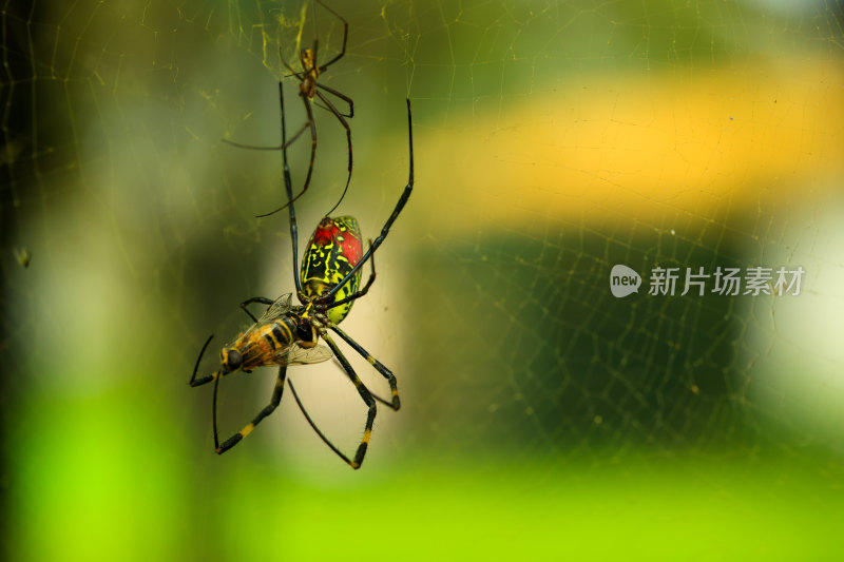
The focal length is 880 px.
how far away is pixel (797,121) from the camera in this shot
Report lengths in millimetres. 144 mm
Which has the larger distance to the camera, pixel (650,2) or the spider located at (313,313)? Pixel (650,2)
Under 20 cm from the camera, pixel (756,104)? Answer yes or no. Yes
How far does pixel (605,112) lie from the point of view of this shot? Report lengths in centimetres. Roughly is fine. 15 cm
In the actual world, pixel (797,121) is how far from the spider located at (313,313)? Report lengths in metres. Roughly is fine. 0.09 m
